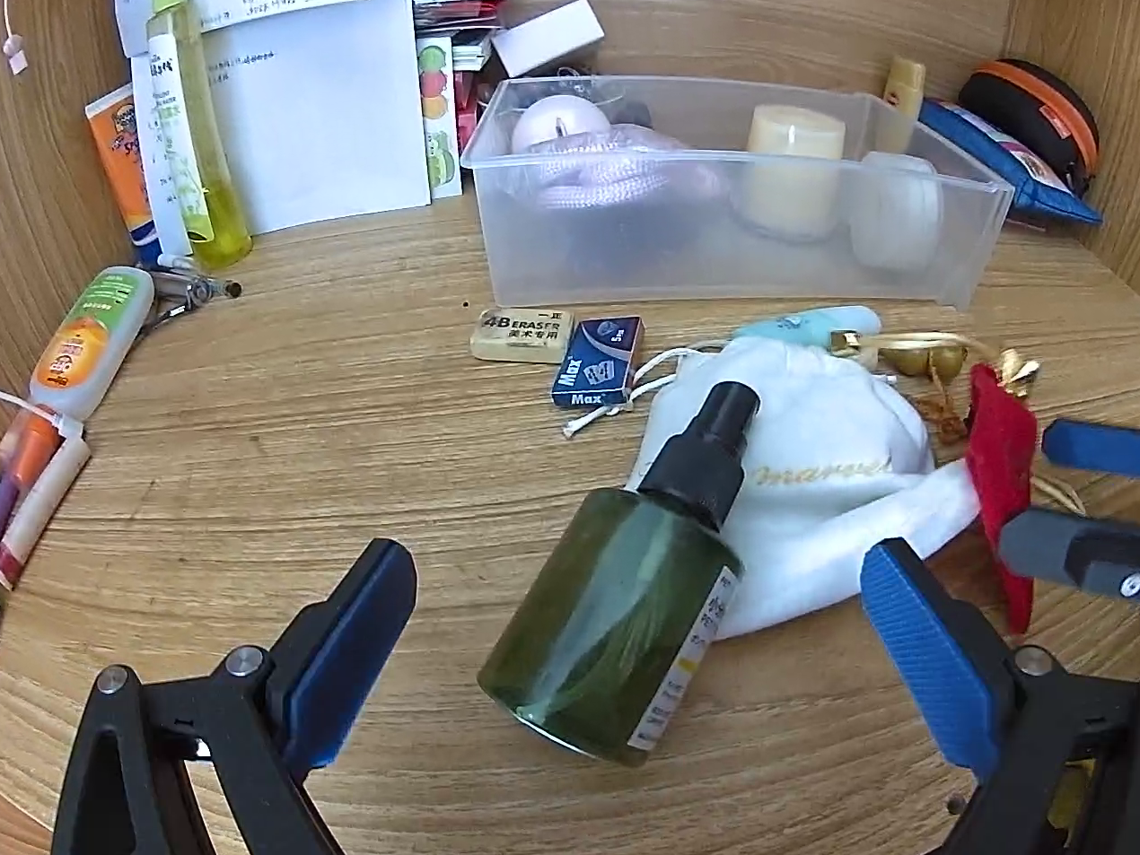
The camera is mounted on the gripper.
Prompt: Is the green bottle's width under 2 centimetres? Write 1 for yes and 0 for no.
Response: 0

